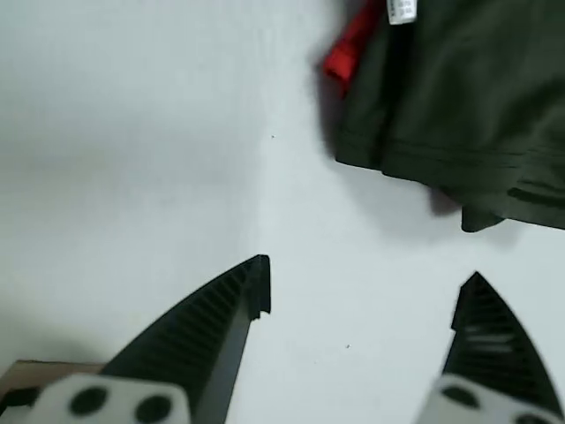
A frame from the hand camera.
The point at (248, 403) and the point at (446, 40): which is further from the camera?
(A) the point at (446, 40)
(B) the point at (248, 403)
B
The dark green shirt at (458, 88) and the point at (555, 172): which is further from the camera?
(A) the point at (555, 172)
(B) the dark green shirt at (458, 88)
A
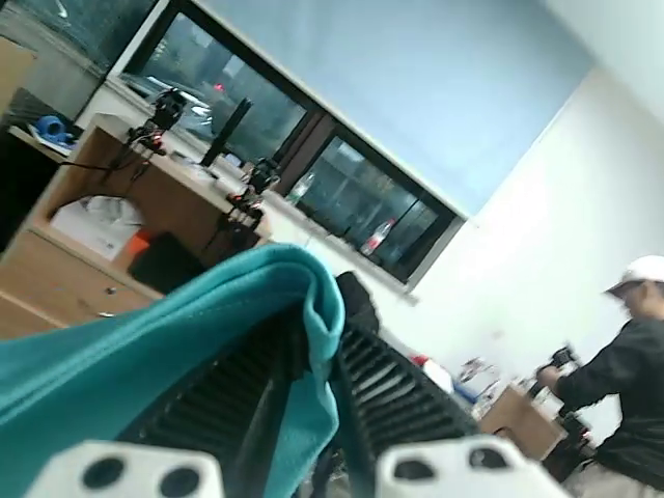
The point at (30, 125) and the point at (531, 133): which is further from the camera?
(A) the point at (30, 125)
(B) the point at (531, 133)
B
